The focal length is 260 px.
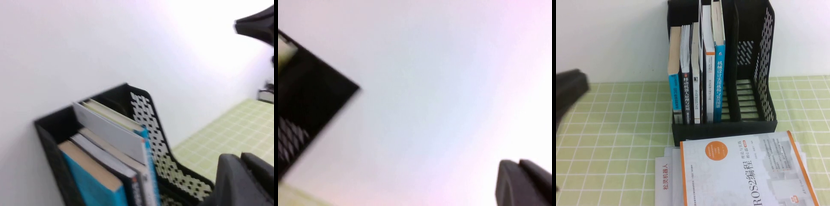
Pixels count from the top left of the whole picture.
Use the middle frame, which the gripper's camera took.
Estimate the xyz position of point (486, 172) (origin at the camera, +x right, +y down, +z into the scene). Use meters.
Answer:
(0.131, 0.117, 0.458)

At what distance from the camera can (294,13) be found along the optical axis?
0.37 m

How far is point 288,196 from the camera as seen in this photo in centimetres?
49.2

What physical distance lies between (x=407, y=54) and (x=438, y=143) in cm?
15.4

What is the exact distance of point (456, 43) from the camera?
0.35 metres

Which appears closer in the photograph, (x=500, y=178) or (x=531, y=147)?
(x=500, y=178)

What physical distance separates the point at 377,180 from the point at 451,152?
0.502ft

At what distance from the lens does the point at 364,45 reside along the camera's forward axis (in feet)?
1.23

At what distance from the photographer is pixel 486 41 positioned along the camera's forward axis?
0.35 meters

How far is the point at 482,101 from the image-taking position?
38.7 centimetres

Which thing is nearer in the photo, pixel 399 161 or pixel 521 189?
pixel 521 189

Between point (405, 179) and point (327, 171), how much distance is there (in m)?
0.15

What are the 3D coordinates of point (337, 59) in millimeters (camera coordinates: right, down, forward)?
(-110, -69, 385)

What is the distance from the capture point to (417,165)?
460mm

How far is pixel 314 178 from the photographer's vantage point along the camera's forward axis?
495 mm

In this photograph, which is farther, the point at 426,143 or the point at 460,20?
the point at 426,143

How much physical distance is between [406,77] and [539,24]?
188 mm
